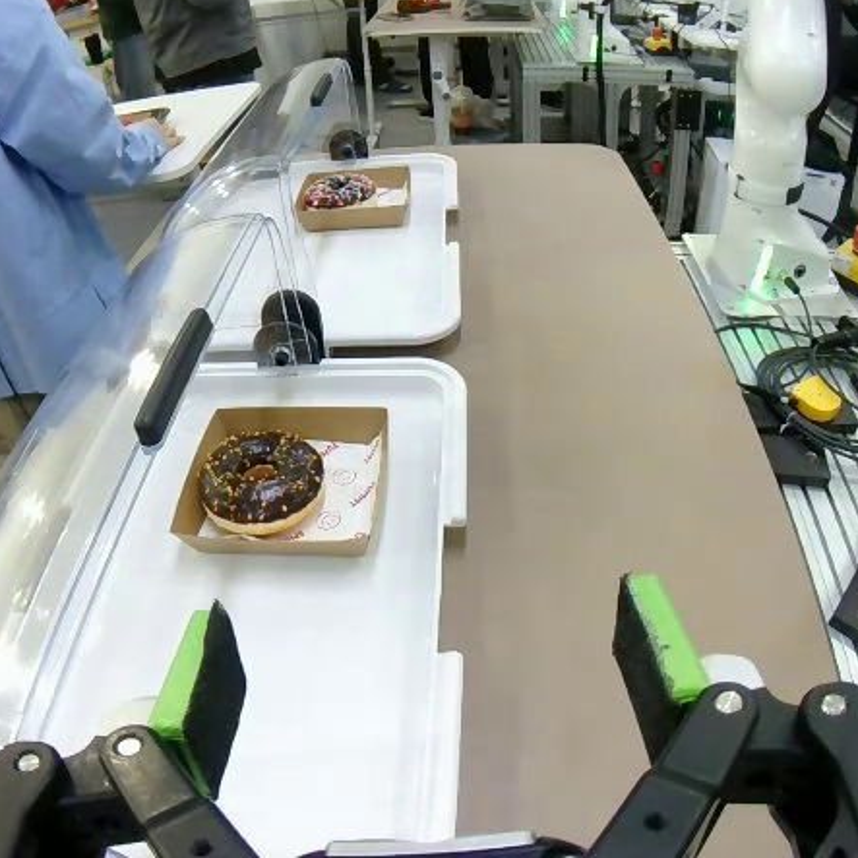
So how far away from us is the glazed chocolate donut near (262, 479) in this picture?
Around 50.5 centimetres.
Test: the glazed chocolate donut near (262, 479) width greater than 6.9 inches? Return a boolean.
False
